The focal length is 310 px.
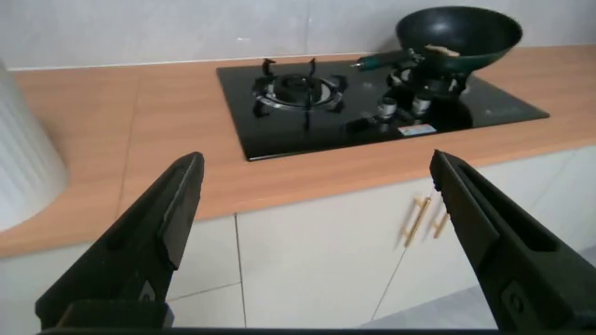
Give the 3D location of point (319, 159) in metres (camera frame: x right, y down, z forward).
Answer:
(0.040, -0.014, 0.528)

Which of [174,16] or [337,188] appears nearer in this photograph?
[337,188]

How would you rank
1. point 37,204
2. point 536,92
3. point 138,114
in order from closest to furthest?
1. point 37,204
2. point 138,114
3. point 536,92

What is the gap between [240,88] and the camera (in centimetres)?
71.3

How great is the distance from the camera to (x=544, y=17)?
42.59 inches

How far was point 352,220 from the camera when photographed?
0.568 m

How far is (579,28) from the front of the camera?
1.182 meters

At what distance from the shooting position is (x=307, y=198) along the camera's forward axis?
18.50 inches

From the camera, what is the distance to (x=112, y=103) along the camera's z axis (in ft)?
2.064

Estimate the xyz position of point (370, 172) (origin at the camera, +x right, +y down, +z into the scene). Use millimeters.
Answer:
(124, 9, 515)

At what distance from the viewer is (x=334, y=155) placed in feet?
1.767

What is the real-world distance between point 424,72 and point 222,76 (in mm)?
496

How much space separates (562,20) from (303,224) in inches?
51.66

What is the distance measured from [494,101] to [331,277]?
594 mm

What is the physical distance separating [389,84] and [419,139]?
0.244 meters

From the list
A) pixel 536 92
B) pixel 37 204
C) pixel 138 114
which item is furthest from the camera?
pixel 536 92

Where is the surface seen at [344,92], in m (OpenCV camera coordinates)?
(0.114, -0.181, 0.733)

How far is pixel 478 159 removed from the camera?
1.876 feet

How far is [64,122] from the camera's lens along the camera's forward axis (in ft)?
1.851

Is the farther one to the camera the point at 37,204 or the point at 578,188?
the point at 578,188

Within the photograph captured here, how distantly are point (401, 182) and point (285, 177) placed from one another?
0.211 metres

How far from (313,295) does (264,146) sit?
416 mm
